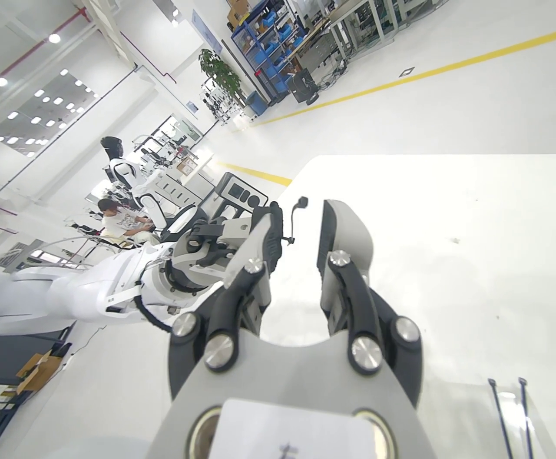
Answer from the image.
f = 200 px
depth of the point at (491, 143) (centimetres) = 104
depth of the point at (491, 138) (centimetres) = 106
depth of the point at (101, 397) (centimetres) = 181
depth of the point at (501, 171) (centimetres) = 31
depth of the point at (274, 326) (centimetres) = 39
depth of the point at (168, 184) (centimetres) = 306
